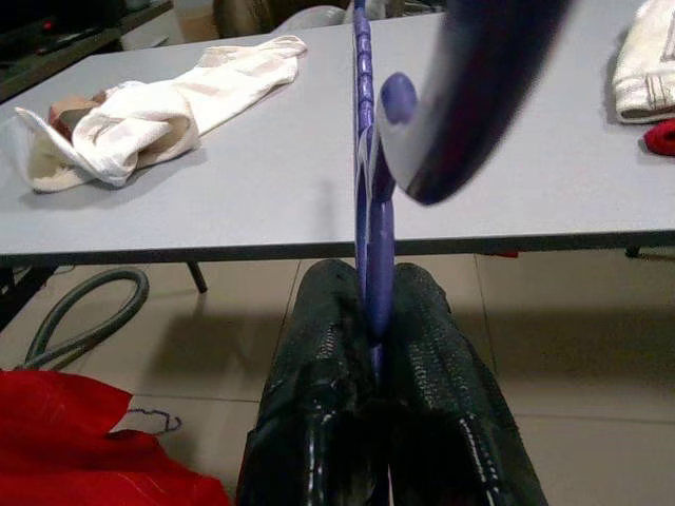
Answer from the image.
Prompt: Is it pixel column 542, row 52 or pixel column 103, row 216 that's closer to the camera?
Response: pixel column 542, row 52

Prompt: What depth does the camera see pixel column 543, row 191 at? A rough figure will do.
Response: 12 inches

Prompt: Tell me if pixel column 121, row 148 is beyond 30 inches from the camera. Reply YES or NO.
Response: NO

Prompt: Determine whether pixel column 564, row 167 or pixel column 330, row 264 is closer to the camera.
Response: pixel column 330, row 264

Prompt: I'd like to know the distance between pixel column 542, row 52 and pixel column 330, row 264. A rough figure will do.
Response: 2 inches

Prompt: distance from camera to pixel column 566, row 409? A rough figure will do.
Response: 33 inches

